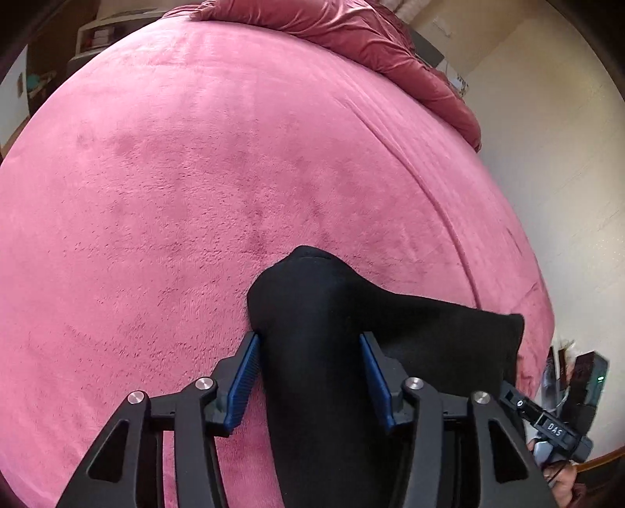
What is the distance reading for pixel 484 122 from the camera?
1292mm

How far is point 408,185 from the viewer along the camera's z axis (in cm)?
28.3

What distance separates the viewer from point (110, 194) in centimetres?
11.6

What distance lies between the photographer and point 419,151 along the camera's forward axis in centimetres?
37.5

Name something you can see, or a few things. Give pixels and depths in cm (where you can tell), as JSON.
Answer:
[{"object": "black pants", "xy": [312, 335], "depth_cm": 11.2}, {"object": "pink plush bed cover", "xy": [195, 176], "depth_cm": 15.0}, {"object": "crumpled pink duvet", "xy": [350, 35]}]

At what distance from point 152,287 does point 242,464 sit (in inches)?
4.31

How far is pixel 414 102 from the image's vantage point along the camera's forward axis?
69.6 cm

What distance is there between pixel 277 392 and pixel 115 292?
103 millimetres

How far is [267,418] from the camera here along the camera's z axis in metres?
0.112

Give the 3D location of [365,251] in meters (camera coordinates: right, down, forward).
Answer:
(0.048, -0.017, 0.194)

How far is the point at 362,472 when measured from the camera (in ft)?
0.258

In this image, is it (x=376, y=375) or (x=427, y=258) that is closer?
(x=376, y=375)

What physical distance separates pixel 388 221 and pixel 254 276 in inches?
5.87

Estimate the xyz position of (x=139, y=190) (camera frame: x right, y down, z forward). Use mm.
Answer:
(-114, -55, 127)

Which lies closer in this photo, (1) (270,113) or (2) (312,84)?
(1) (270,113)

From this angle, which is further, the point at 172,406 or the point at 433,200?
the point at 433,200

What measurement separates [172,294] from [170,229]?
0.041 m

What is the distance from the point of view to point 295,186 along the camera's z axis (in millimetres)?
188
